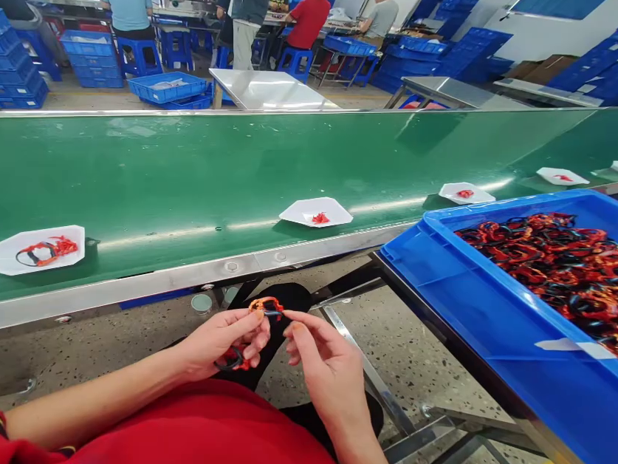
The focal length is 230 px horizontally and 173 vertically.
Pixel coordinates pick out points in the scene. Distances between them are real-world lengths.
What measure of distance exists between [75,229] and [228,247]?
0.746 ft

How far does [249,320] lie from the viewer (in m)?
0.263

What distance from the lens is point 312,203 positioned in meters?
0.453

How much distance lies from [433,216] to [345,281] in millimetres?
268

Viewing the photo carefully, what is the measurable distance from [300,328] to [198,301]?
643 mm

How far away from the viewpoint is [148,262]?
28.5cm

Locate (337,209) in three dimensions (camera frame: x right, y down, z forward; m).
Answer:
(0.049, -0.057, 0.468)

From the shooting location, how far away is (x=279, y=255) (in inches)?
14.32

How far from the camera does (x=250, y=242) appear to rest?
370 millimetres

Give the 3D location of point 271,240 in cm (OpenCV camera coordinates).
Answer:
(-6.2, 2.0, 39.1)

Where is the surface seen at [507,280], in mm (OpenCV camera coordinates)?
(206, 70, 335)

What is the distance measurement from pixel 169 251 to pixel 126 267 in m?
0.065

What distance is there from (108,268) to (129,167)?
0.294 metres

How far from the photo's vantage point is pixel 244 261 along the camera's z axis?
1.101 ft

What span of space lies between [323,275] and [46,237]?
114.2 cm

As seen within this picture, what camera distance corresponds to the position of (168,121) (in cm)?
53.1

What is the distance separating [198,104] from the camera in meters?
1.951

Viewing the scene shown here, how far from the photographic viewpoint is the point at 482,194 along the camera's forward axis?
0.694m
